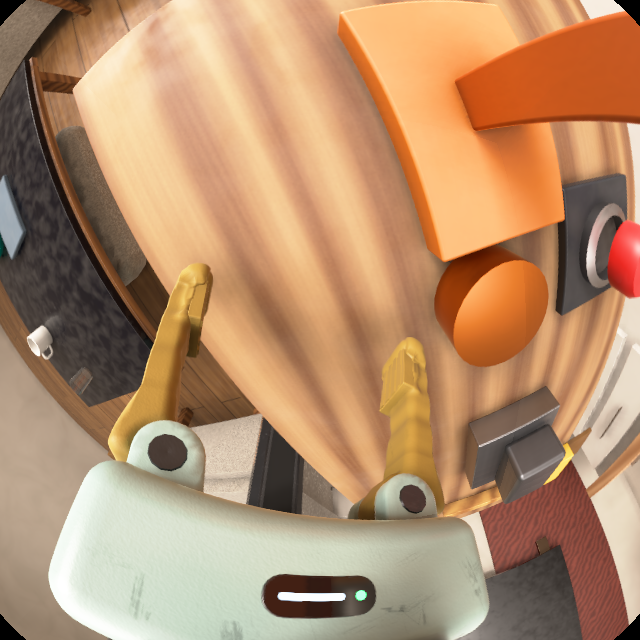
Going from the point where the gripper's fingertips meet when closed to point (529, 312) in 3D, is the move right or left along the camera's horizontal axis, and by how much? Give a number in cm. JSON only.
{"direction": "right", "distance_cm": 12.9}

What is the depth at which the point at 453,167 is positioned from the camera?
9.0 cm

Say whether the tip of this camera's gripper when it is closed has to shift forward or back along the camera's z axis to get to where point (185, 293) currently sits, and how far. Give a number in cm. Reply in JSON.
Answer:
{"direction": "back", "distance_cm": 3.7}

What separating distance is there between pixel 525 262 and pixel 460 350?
2.41 inches

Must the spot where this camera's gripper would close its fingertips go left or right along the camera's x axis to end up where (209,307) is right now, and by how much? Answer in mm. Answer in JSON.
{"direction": "left", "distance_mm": 61}

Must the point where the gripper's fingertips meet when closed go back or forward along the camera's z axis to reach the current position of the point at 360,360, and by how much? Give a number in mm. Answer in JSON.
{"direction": "forward", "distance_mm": 38}

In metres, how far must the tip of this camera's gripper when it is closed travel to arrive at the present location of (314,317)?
0.02

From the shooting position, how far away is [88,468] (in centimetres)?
163.6

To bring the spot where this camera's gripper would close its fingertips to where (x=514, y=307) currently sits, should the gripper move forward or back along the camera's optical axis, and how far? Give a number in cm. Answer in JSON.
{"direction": "back", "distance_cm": 2.0}

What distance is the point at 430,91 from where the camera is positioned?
2.87 inches

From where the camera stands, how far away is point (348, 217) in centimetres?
12.6

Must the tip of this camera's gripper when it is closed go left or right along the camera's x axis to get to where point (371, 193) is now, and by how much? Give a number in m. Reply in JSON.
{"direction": "right", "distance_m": 0.034}

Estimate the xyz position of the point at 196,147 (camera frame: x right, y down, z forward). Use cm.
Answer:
(-6.4, -8.9, 10.4)

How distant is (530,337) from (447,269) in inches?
2.85

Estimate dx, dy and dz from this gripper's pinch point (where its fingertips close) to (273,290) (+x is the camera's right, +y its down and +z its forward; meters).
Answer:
(-0.019, -0.019, 0.012)

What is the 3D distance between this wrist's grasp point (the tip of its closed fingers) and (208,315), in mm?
67

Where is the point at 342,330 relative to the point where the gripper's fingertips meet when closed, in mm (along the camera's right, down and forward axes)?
(22, 5, 26)

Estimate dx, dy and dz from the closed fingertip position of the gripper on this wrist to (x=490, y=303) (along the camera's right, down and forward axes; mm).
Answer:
(96, -10, -20)

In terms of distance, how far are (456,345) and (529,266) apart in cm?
6.0

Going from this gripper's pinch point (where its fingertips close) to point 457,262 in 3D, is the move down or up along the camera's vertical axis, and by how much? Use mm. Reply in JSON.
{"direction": "up", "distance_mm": 34}
